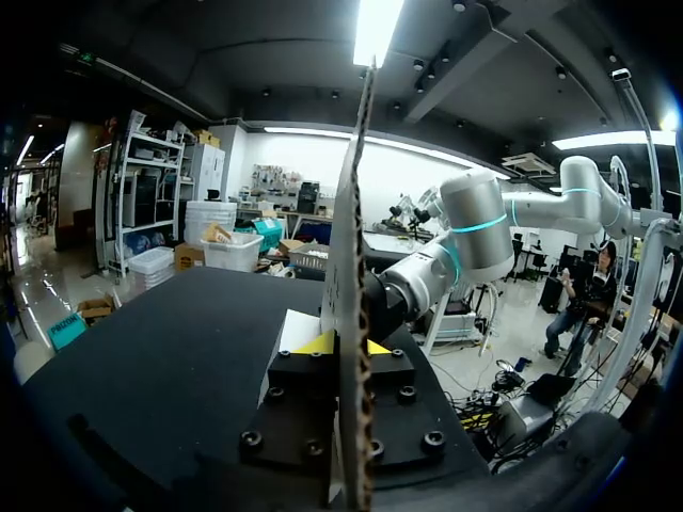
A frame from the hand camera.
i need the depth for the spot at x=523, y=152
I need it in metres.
Approximately 3.481m.
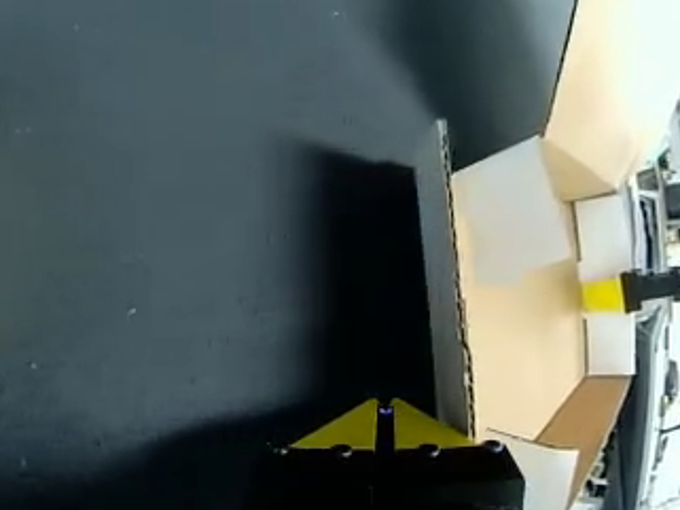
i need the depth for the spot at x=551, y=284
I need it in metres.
Approximately 0.239m.
